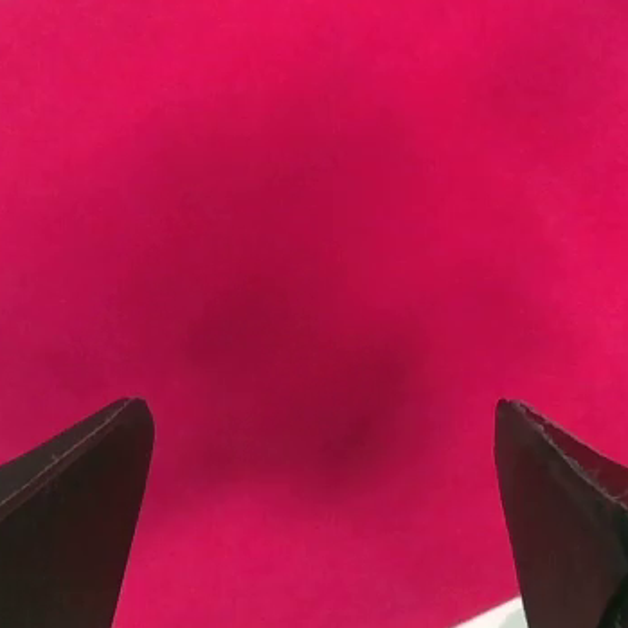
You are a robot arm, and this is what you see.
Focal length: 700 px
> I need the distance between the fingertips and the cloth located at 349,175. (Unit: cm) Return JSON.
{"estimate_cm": 6.9}
